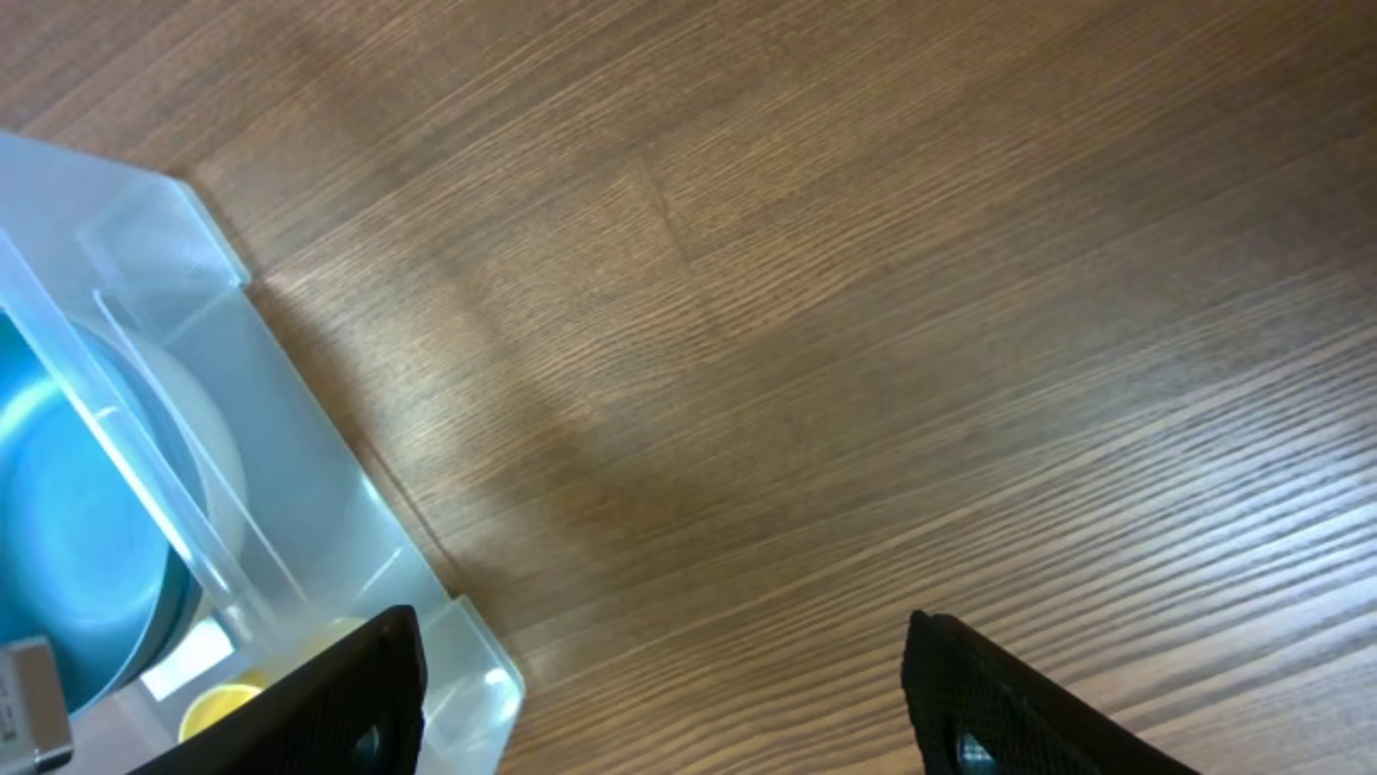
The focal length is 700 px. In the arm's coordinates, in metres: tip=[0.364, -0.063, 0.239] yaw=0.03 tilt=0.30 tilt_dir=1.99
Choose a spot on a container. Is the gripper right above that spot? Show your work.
Container: pixel (121, 268)
Spot straight below the gripper: (743, 379)
Offset right in the image ≈ -0.258 m
Offset up in the image ≈ 0.052 m
Image right, in the arm's axes = (cos(yaw), sin(yaw)) = (cos(0.03), sin(0.03)) = (1.000, 0.030)
Image up, in the arm's axes = (-sin(yaw), cos(yaw)) = (-0.030, 1.000)
Move = offset right × image right + offset up × image up = -0.258 × (1.000, 0.030) + 0.052 × (-0.030, 1.000) = (-0.260, 0.044) m
Target = tip + move = (0.364, -0.063) + (-0.260, 0.044) = (0.104, -0.019) m
Length of the move = √((-0.260)² + 0.044²) = 0.264 m
Lined up (within 0.02 m)? 0.264 ≥ 0.02, so no
